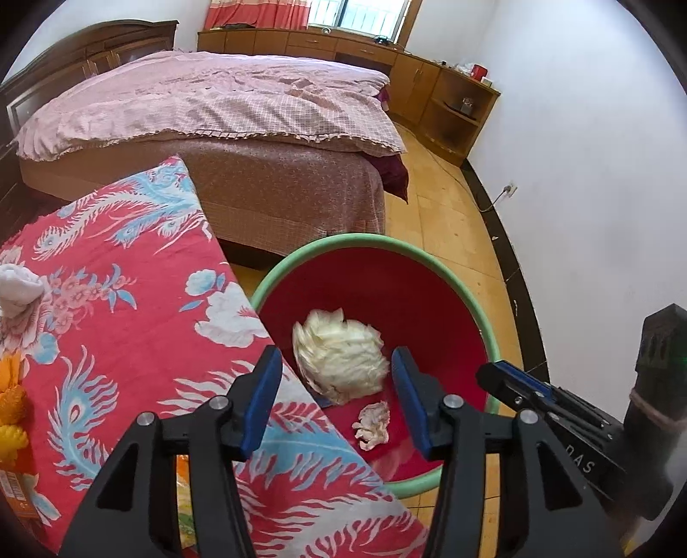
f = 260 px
range offset the spot at pixel x=510, y=150 behind the spot at pixel x=230, y=148: 75 centimeters
viewer distance to the spot at pixel x=456, y=126: 188 centimeters
range to the spot at pixel x=553, y=211: 90 centimeters
the spot at pixel x=129, y=350 depth (from camera): 13 centimeters
3D distance between the spot at pixel x=553, y=211 and the spot at pixel x=251, y=343: 134 centimeters
